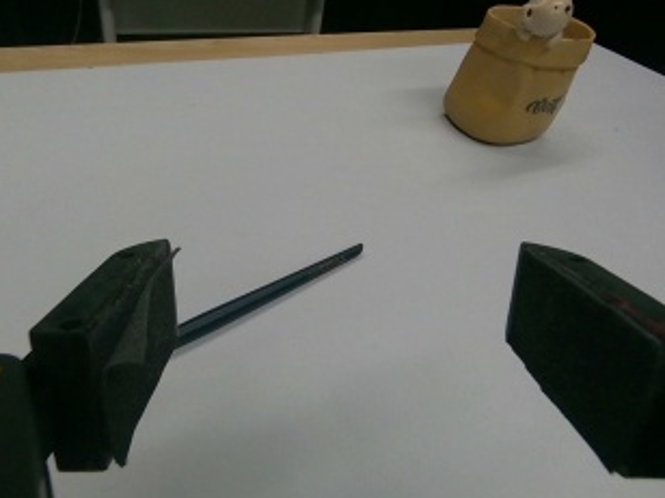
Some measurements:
From the look of it, the point at (635, 402) is 2.9 inches from the camera.
From the lens, the point at (543, 333) is about 3.7 inches away.
The depth at the point at (348, 160) is 12.0 inches.
The point at (337, 326) sits 8.0 inches from the camera.
The estimated depth of the point at (534, 455) from the camera is 7.0 inches.
